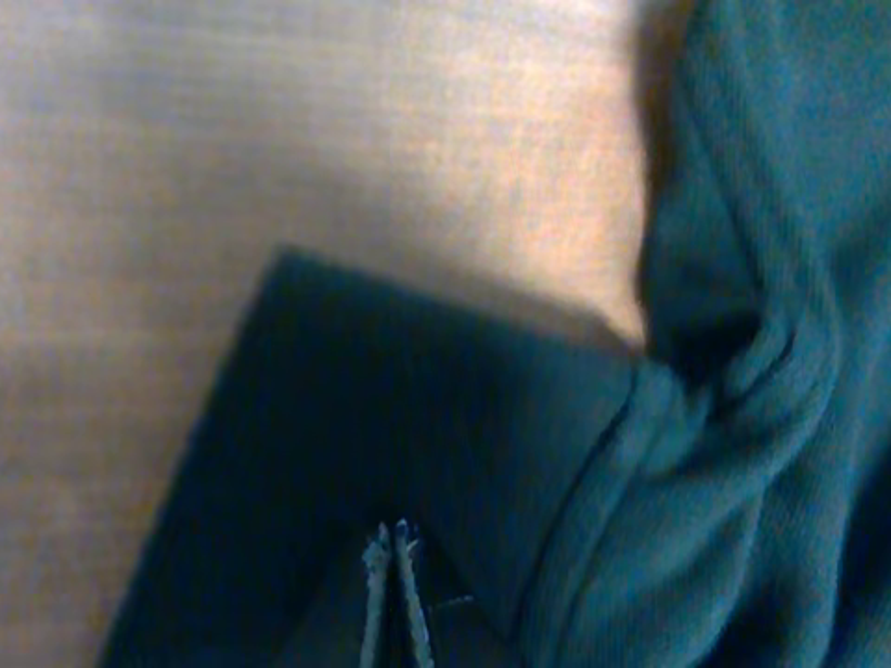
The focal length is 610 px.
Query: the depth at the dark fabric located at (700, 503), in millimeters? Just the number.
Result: 122
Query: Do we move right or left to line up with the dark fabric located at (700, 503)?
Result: right
